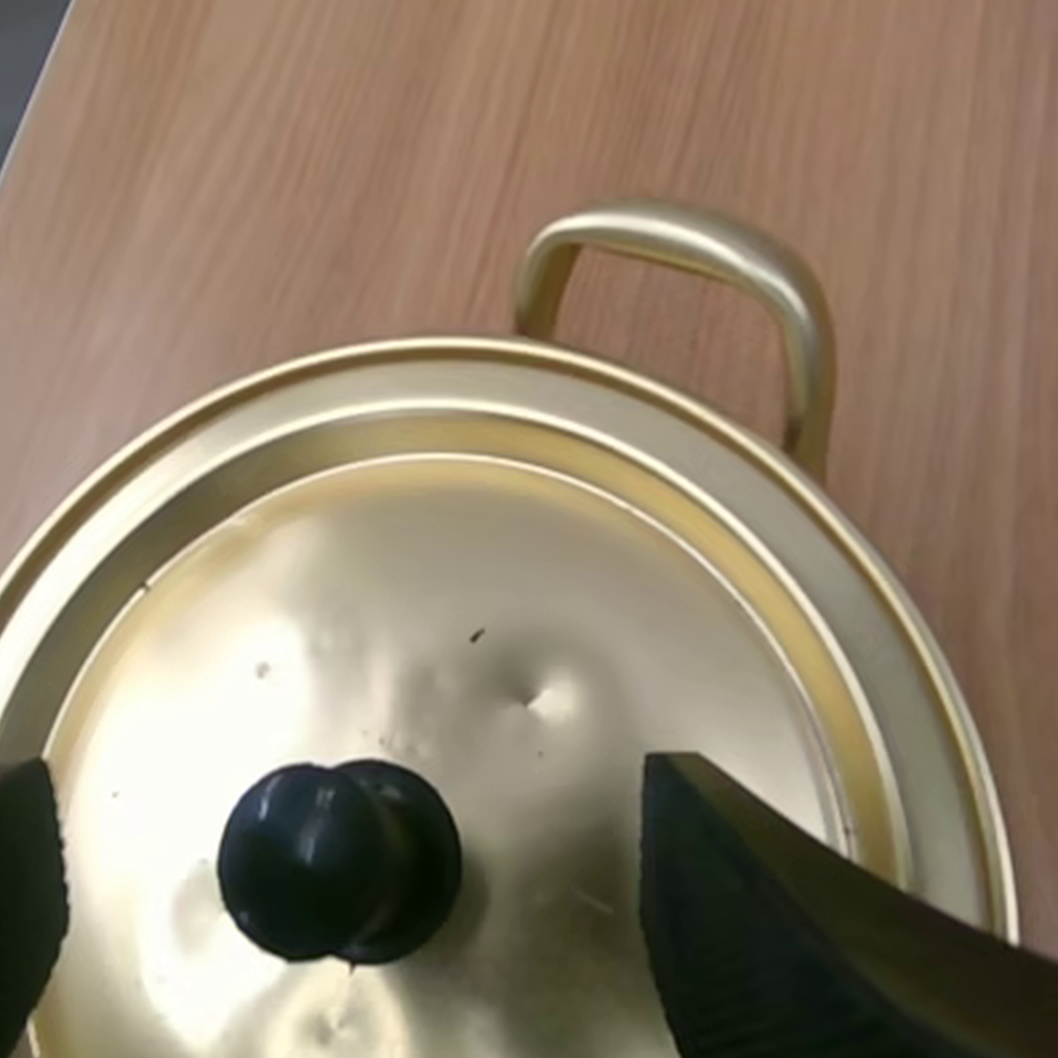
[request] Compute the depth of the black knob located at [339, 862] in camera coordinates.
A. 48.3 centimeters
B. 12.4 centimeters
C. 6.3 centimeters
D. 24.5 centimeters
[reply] B.
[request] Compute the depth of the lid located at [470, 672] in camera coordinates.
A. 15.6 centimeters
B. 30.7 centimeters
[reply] A.
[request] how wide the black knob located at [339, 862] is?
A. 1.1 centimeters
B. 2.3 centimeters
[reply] B.
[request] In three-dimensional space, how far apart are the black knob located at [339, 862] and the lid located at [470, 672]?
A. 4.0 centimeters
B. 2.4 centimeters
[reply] A.
